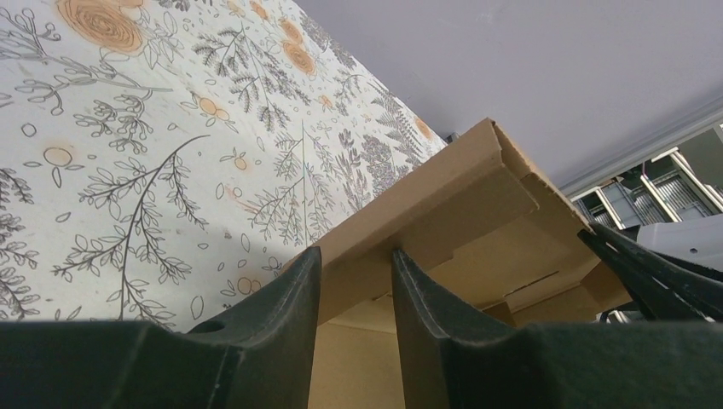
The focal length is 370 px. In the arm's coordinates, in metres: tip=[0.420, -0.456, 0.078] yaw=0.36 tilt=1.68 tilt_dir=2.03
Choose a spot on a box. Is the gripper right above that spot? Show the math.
Box: at (475, 213)
Spot straight below the gripper: (357, 254)
Offset right in the picture: about 0.017 m
Offset up in the picture: about 0.001 m
Picture right, in the arm's axes = (cos(yaw), sin(yaw)) = (cos(0.36), sin(0.36)) = (0.936, 0.352)
Picture up, in the arm's axes = (-sin(yaw), cos(yaw)) = (-0.352, 0.936)
Move = offset right * picture right + offset up * picture up = 0.017 * (0.936, 0.352) + 0.001 * (-0.352, 0.936) = (0.016, 0.007) m
Target = tip + move = (0.420, -0.456) + (0.016, 0.007) = (0.436, -0.449) m
Distance to move = sqrt(0.016^2 + 0.007^2) = 0.017 m
Lined up (within 0.02 m)? 0.017 < 0.02, so yes
